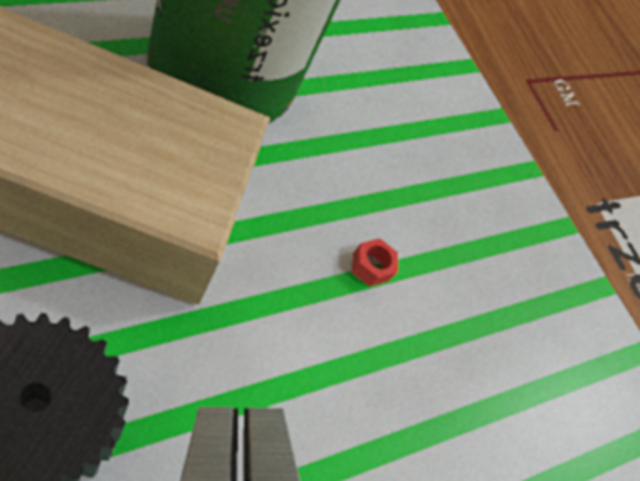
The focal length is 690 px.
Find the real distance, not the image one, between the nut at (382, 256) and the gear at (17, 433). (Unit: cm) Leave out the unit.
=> 12.4
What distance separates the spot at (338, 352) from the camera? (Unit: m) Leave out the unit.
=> 0.206
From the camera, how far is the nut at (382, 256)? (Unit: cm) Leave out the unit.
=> 22.7
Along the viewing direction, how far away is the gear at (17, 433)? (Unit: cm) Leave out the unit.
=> 14.9
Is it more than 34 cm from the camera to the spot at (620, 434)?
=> no
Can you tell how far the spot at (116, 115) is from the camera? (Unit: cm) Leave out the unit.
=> 18.6
